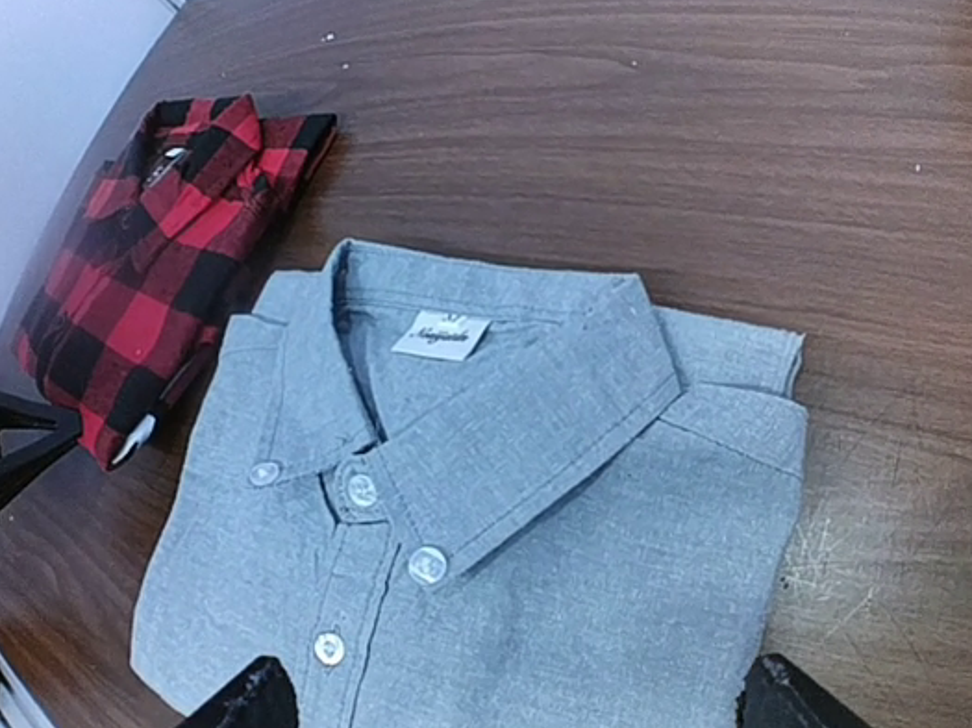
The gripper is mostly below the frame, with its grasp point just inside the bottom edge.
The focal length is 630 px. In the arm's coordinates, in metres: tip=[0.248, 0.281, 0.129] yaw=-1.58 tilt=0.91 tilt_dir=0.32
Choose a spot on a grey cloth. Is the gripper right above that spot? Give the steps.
Grey cloth: pixel (502, 558)
Going straight down, the gripper lands at: (645, 666)
Error right in the image ~ -0.041 m
Error up in the image ~ 0.036 m
Image right, in the arm's axes = (cos(yaw), sin(yaw)) = (cos(-1.58), sin(-1.58)) = (-0.009, -1.000)
Image up, in the arm's axes = (-sin(yaw), cos(yaw)) = (1.000, -0.009)
Move = error right * image right + error up * image up = -0.041 * (-0.009, -1.000) + 0.036 * (1.000, -0.009) = (0.036, 0.041) m
Goal = tip + move = (0.248, 0.281) + (0.036, 0.041) = (0.284, 0.322) m
Distance to move = sqrt(0.036**2 + 0.041**2) = 0.055 m
Lined up (within 0.02 m)? 0.055 >= 0.02, so no
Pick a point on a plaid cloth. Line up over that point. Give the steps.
Plaid cloth: pixel (123, 323)
Going straight down, the gripper lands at: (645, 666)
Error right in the image ~ -0.279 m
Error up in the image ~ 0.170 m
Image right, in the arm's axes = (cos(yaw), sin(yaw)) = (cos(-1.58), sin(-1.58)) = (-0.009, -1.000)
Image up, in the arm's axes = (-sin(yaw), cos(yaw)) = (1.000, -0.009)
Move = error right * image right + error up * image up = -0.279 * (-0.009, -1.000) + 0.170 * (1.000, -0.009) = (0.173, 0.277) m
Goal = tip + move = (0.248, 0.281) + (0.173, 0.277) = (0.421, 0.558) m
Distance to move = sqrt(0.173**2 + 0.277**2) = 0.327 m
Lined up before moving (within 0.02 m)? 0.327 >= 0.02, so no
